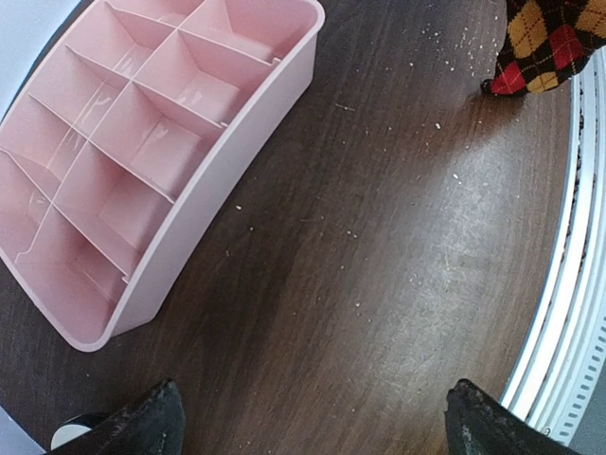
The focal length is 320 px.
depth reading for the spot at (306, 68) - 23.4 cm.
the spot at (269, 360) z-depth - 24.7 cm.
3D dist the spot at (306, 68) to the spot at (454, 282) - 21.6 cm.
